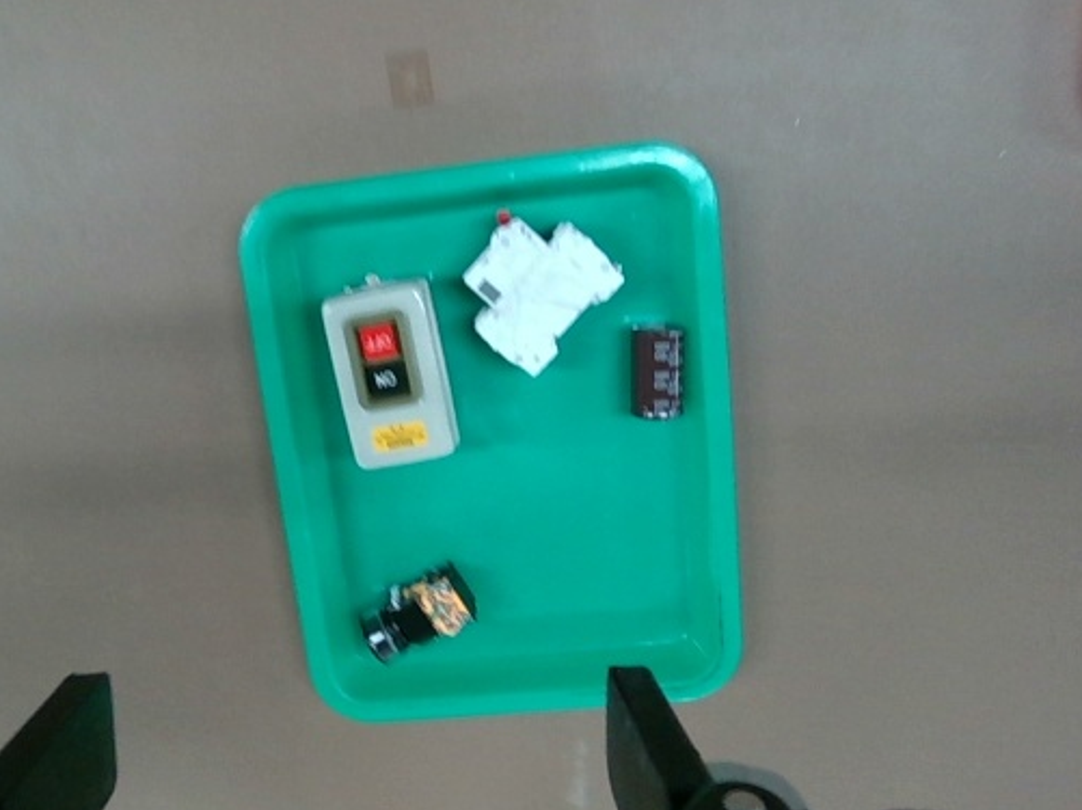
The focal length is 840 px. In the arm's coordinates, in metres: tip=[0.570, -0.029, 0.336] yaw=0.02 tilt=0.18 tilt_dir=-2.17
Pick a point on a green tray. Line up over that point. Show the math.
Green tray: pixel (586, 517)
Spot straight below the gripper: (458, 343)
Error right in the image ≈ 0.077 m
Error up in the image ≈ -0.108 m
Image right, in the arm's axes = (cos(yaw), sin(yaw)) = (cos(0.02), sin(0.02)) = (1.000, 0.020)
Image up, in the arm's axes = (-sin(yaw), cos(yaw)) = (-0.020, 1.000)
Move = error right · image right + error up · image up = 0.077 · (1.000, 0.020) + (-0.108) · (-0.020, 1.000) = (0.079, -0.106) m
Target = tip + move = (0.570, -0.029) + (0.079, -0.106) = (0.649, -0.135) m
Distance to move = √(0.079² + (-0.106)²) = 0.132 m
Lined up before the move (within 0.02 m)? 0.132 ≥ 0.02, so no
